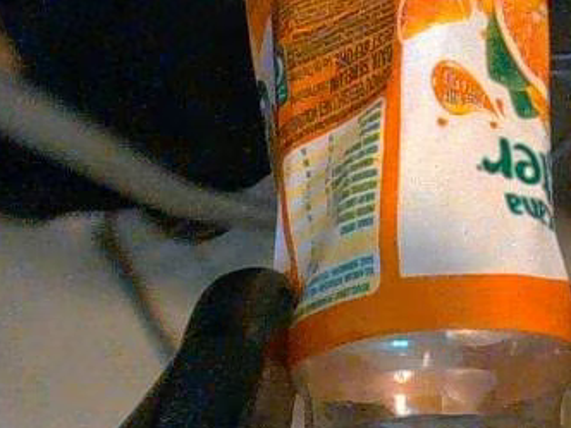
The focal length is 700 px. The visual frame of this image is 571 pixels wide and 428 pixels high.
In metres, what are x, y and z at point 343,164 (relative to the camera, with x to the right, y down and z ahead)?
(0.008, -0.007, 0.092)

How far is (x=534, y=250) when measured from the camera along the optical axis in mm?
81

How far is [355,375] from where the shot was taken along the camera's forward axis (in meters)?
0.081

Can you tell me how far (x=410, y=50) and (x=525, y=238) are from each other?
0.095ft

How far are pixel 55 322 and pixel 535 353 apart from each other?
849mm

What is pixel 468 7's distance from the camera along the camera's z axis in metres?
0.093

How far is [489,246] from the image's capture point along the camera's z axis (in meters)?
0.079

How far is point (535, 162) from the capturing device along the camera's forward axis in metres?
0.089

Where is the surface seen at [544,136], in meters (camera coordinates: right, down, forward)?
(0.036, -0.011, 0.093)

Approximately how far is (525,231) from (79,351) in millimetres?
816

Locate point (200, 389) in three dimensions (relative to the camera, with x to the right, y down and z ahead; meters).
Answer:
(-0.008, 0.017, 0.070)

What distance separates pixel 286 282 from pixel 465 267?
0.026 m

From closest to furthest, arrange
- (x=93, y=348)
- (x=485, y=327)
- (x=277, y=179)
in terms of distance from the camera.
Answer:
(x=485, y=327) < (x=277, y=179) < (x=93, y=348)

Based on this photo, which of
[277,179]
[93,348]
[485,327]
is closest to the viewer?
[485,327]

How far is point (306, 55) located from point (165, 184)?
0.857 ft

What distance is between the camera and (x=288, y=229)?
0.323 feet

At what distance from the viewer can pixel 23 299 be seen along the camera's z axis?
2.937 feet

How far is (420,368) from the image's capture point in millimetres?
78

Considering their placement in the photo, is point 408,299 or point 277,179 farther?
point 277,179

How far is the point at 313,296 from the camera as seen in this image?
0.087m

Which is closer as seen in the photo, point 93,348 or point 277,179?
point 277,179

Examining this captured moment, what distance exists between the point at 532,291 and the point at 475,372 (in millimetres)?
12

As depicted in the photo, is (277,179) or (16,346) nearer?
(277,179)
